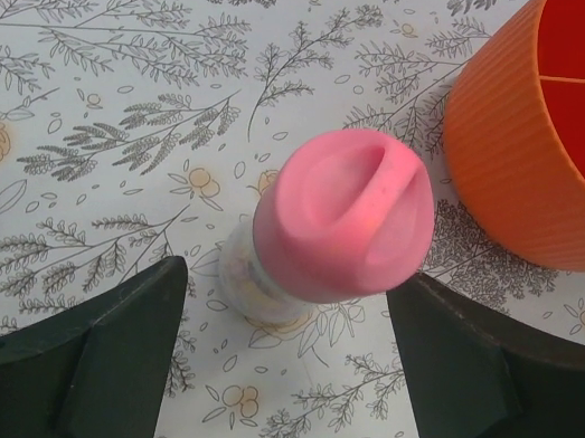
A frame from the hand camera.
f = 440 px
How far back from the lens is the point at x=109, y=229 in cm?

20.8

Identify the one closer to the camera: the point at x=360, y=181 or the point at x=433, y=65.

point at x=360, y=181

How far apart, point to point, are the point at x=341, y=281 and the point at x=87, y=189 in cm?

15.8

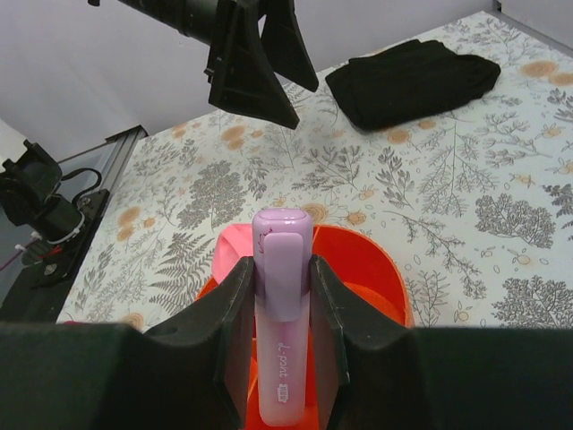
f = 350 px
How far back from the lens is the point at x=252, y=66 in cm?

30.3

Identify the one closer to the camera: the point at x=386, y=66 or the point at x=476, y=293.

point at x=476, y=293

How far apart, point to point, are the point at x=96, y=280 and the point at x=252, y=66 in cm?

34.5

